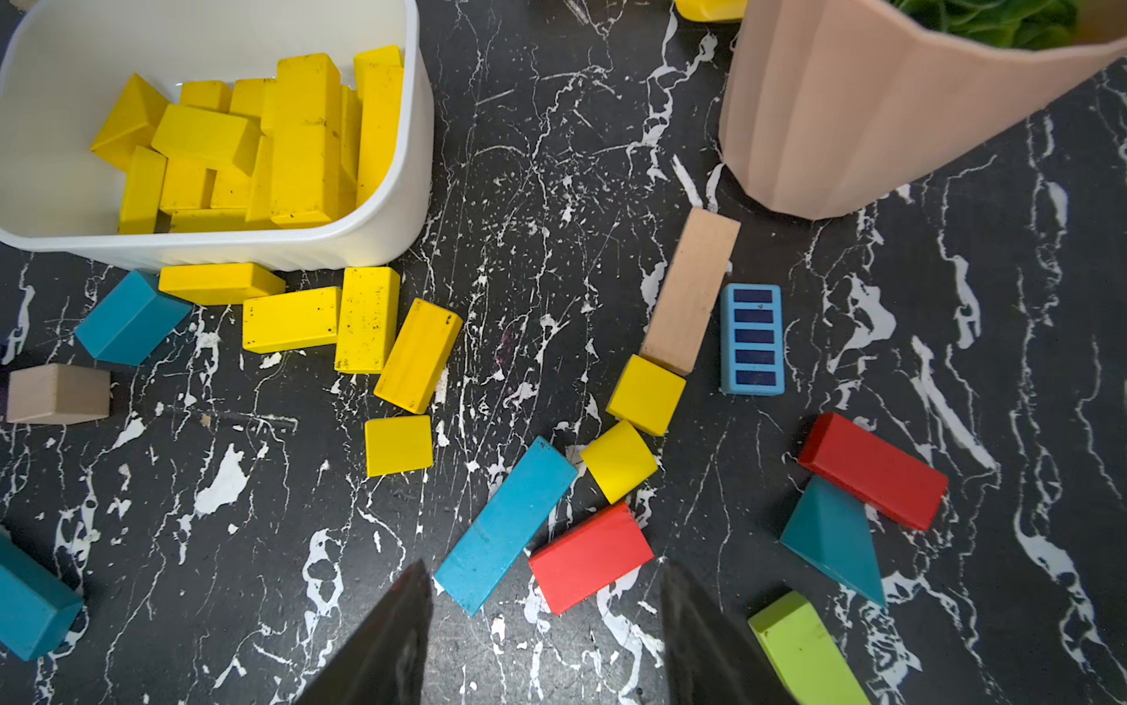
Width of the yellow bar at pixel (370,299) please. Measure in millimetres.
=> 34
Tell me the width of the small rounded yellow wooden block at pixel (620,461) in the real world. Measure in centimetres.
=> 3.1
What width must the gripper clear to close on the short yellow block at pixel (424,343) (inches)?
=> 1.3
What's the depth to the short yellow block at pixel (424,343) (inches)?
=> 9.2
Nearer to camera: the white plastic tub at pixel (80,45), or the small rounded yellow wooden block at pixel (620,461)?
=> small rounded yellow wooden block
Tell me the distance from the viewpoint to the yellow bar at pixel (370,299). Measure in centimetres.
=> 23.9
